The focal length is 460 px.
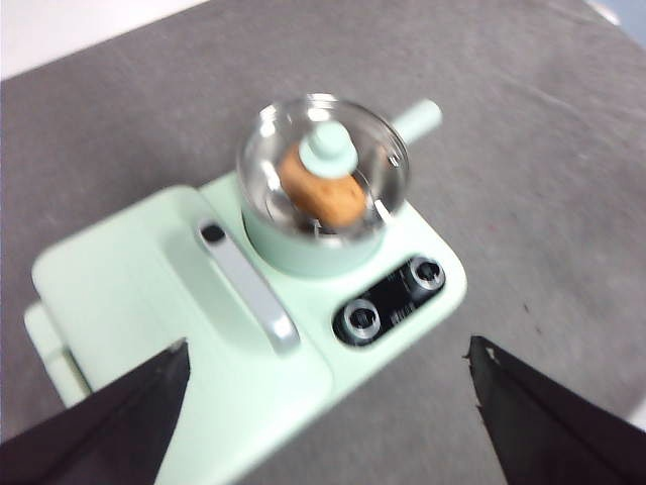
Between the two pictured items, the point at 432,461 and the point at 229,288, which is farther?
the point at 432,461

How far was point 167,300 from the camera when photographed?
0.398 meters

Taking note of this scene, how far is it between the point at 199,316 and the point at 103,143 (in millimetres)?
297

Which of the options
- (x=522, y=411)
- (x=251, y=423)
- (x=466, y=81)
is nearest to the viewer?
(x=522, y=411)

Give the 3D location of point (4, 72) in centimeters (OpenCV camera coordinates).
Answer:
(-41.6, -21.8, 58.3)

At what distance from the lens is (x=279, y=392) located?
37.5 cm

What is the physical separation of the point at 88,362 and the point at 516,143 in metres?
0.573

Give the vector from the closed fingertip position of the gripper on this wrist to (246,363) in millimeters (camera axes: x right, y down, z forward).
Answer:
(-71, 71, 259)

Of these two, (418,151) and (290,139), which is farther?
(418,151)

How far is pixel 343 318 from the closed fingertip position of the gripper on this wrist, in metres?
0.304

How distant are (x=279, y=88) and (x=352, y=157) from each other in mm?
293

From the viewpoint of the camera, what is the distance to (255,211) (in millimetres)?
387

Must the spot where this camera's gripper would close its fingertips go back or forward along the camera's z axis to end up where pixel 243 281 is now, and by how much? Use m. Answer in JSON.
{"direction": "forward", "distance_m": 0.252}

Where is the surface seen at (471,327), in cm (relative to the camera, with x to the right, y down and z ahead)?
(15.7, 9.5, 51.2)

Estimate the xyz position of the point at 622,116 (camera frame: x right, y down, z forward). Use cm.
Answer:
(43.2, -18.7, 68.1)

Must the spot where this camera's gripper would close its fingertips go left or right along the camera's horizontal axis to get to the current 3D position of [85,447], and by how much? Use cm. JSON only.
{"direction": "left", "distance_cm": 4.3}

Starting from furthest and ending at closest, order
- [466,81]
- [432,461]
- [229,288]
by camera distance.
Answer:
[466,81]
[432,461]
[229,288]

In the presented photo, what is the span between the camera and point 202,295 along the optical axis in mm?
402

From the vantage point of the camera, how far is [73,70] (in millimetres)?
604

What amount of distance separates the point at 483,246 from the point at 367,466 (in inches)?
11.23

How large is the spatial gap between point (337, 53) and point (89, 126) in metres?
0.352

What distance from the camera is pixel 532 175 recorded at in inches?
24.23

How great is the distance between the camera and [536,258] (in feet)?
1.840

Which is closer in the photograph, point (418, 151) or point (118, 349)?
point (118, 349)

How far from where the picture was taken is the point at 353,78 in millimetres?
655

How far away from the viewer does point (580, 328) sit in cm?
52.6

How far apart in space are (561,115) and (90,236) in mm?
632
